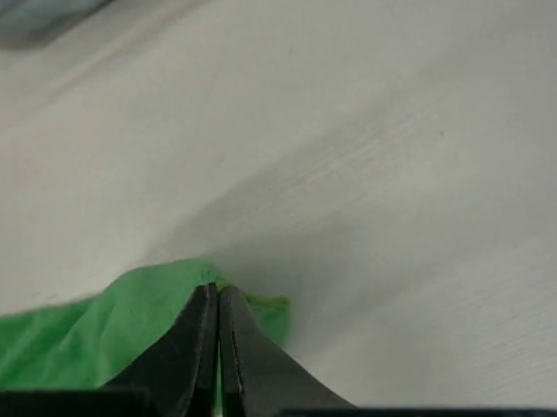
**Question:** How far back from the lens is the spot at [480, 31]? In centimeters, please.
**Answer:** 31 cm

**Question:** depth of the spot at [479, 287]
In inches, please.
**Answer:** 12 in

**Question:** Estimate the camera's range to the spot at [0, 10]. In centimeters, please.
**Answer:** 27 cm

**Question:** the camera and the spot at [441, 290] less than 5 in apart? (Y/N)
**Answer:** N

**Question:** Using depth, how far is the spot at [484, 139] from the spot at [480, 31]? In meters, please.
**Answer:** 0.06 m

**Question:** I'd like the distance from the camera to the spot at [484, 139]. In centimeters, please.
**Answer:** 31 cm

